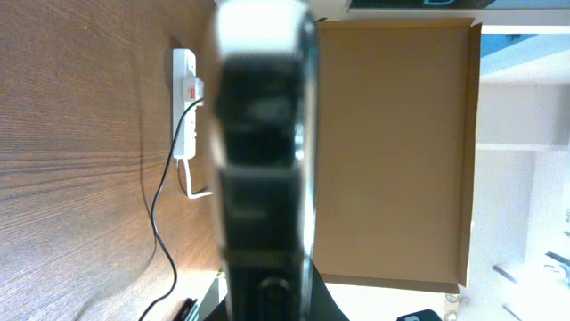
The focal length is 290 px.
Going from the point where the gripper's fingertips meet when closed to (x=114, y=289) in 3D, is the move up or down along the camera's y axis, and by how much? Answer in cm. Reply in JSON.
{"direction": "down", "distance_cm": 13.4}

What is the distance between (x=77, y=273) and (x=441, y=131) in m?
0.948

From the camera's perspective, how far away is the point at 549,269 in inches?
96.96

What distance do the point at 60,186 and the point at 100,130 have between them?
84 millimetres

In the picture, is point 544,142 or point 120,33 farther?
point 544,142

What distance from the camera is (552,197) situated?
2.443 meters

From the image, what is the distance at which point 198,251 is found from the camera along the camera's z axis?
2.312ft

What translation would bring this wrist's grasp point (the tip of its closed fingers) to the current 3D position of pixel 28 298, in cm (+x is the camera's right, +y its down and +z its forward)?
(-22.7, 8.8, 15.9)

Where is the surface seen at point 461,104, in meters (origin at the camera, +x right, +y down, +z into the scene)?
(0.549, -0.175, 0.894)

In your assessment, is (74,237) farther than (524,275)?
No

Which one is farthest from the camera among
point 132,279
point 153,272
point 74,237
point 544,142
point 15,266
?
point 544,142

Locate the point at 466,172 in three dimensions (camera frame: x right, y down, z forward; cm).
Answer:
(55.7, 3.5, 88.5)

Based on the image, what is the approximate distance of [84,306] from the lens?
321 mm

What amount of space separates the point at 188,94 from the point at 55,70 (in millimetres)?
255

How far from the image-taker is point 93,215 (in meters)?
0.332

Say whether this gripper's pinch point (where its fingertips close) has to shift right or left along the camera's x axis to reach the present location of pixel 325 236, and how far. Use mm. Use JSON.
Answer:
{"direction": "right", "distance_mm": 130}

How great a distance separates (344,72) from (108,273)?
0.816 m

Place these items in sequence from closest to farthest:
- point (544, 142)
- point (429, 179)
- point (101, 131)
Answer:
point (101, 131) < point (429, 179) < point (544, 142)

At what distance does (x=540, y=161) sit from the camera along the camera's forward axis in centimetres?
245.4

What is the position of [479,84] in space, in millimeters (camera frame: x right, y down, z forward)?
(591, -233, 872)

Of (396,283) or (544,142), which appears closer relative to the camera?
(396,283)

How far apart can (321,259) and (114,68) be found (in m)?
0.796

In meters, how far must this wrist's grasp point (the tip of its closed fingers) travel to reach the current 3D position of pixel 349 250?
0.896

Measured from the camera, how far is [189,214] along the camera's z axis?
63.6cm

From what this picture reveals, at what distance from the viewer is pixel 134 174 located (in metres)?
0.418

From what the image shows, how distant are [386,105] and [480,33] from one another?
0.352m

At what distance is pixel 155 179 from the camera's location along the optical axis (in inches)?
18.85
